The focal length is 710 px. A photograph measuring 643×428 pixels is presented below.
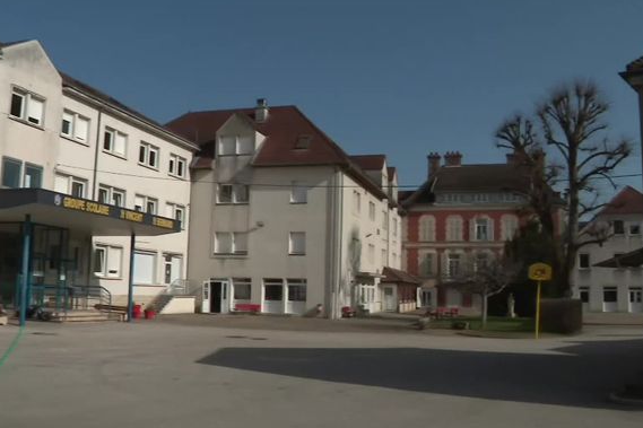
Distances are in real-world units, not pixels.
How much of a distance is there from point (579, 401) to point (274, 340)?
13.4m

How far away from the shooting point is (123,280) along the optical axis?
119ft

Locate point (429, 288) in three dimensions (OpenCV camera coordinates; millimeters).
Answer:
(10202, 7014, 67213)

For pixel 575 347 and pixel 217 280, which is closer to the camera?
pixel 575 347

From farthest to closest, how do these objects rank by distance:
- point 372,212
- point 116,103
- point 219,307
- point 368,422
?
point 372,212, point 219,307, point 116,103, point 368,422

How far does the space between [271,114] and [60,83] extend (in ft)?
58.8

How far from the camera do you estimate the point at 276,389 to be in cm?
1180

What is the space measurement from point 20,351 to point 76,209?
348 inches

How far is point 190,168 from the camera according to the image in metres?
43.6

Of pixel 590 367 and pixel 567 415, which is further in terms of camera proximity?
pixel 590 367

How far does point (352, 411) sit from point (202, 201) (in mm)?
34624

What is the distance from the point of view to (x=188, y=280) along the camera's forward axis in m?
42.8

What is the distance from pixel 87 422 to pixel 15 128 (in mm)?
22758

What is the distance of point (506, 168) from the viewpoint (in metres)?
69.1

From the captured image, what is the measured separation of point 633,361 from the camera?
17906 millimetres

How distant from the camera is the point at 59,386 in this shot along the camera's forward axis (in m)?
11.2

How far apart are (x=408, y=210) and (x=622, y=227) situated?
19742 millimetres

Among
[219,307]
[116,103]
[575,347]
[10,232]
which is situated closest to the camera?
[575,347]

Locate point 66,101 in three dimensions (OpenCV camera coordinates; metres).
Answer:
(-11.37, -5.03, 31.78)

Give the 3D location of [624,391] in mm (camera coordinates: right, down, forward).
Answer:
(4885, 2862, 11534)

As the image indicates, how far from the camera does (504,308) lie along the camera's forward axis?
55185 millimetres

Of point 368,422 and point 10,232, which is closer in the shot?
point 368,422

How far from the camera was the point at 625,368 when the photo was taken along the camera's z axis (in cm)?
1623
